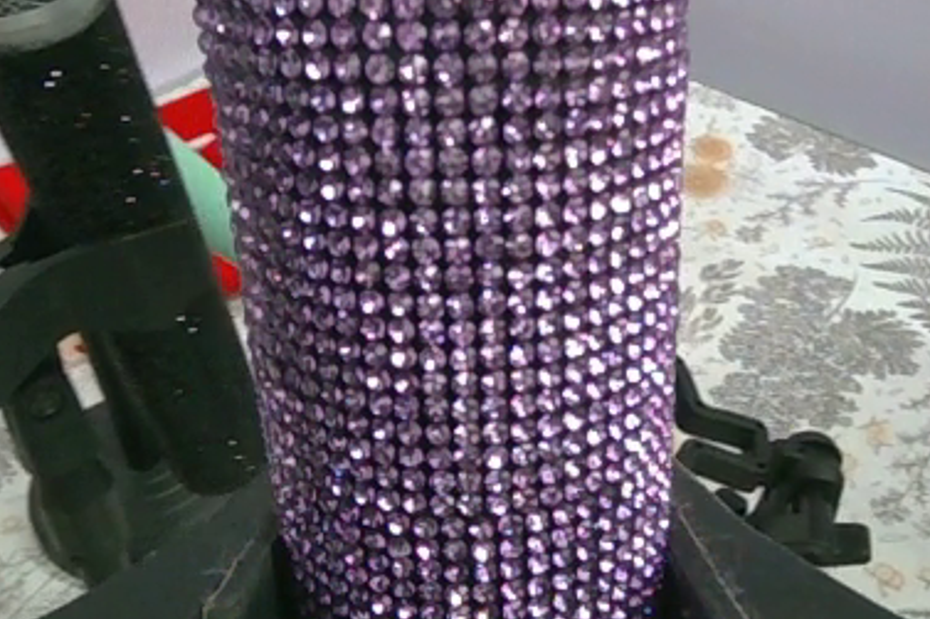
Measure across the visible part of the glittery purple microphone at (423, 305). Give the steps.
Real size ≈ 3.6 cm
Edges: (247, 305), (674, 305)
Size in the image = 674 - 247 = 427 px
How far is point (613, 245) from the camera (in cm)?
8.3
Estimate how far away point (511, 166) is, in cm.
7.8
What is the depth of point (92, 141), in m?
0.264
